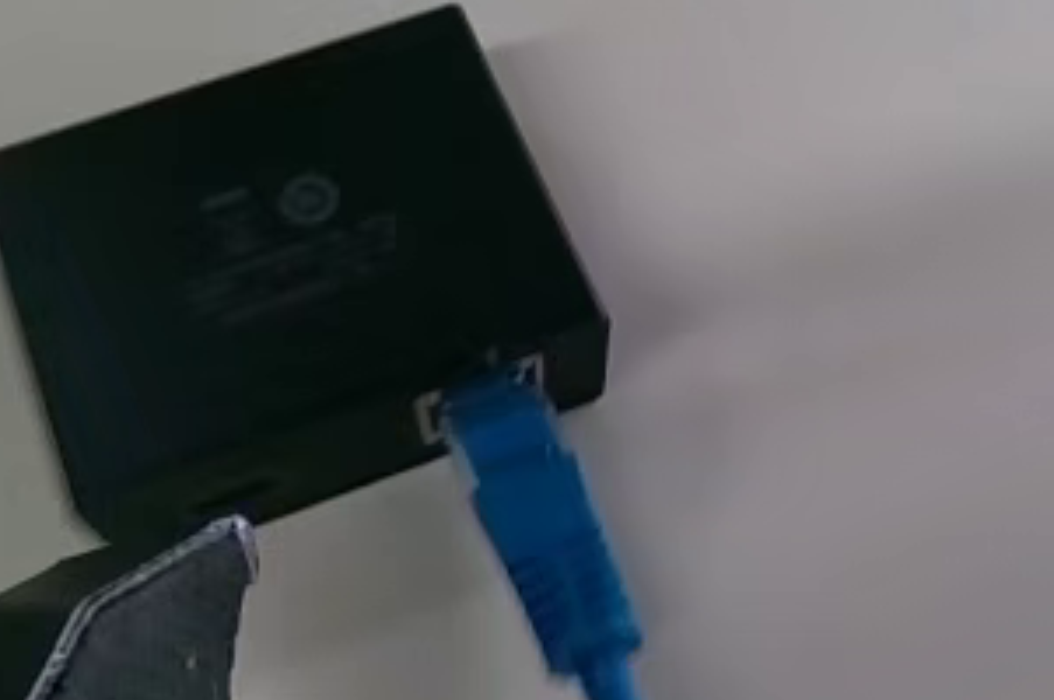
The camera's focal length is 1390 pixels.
1. Please check if the small black box at x=257, y=257's width goes beyond 100 mm. Return a boolean.
false
2. For this image, determine the depth of the small black box at x=257, y=257.
143 mm
